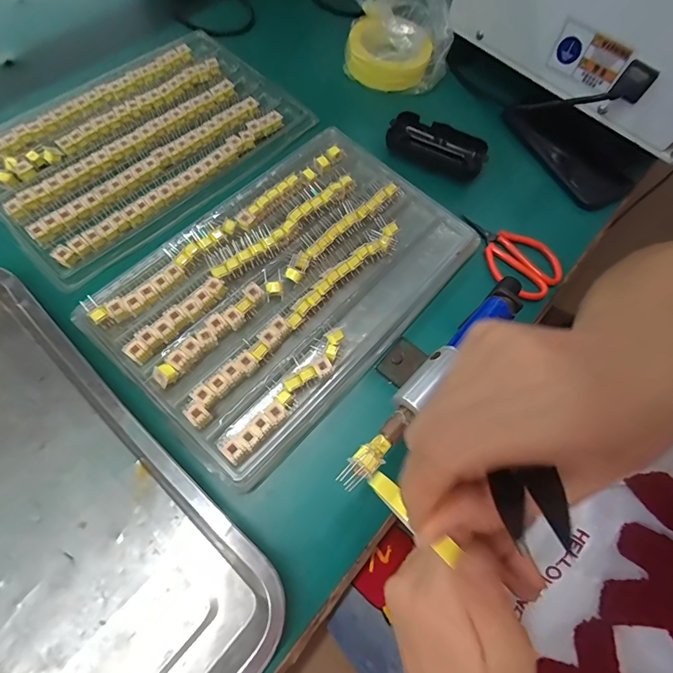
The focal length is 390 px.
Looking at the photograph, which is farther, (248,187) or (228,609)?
(248,187)

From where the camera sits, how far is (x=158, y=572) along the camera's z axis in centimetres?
26.8

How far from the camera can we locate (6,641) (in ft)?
0.821

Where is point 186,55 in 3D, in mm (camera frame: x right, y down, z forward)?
(-178, -333, 457)

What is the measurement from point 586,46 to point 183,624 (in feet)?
2.065

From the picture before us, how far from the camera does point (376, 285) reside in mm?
361

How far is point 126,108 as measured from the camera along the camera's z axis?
1.357 feet

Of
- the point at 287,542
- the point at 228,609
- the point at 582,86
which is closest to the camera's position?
the point at 228,609

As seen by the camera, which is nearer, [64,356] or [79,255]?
[64,356]

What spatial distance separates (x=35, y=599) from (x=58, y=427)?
0.115 meters

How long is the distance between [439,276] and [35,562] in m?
0.389

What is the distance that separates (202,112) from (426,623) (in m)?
0.503

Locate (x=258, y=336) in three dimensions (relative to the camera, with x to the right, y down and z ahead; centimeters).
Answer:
(-6.4, 0.0, 31.9)

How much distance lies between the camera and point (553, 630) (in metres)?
0.287

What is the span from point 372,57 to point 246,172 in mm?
214

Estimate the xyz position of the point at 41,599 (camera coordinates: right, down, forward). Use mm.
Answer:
(-199, 178, 260)

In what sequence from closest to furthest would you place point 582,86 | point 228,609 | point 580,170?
1. point 228,609
2. point 582,86
3. point 580,170

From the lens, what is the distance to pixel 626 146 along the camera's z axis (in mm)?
434

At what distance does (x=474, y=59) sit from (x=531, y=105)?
0.318 ft

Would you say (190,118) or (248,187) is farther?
(190,118)

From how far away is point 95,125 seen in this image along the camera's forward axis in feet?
1.312

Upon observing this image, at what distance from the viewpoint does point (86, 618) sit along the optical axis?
258 mm

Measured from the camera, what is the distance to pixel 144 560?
27.1 cm
